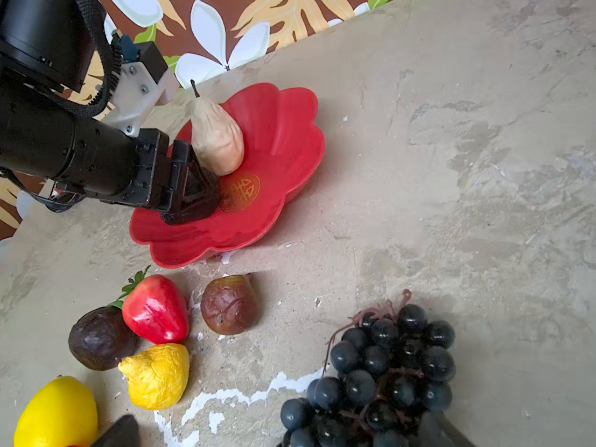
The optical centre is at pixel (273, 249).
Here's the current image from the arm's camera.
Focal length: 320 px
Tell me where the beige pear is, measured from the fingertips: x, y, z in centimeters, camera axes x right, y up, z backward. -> (-7.1, 17.4, -28.3)
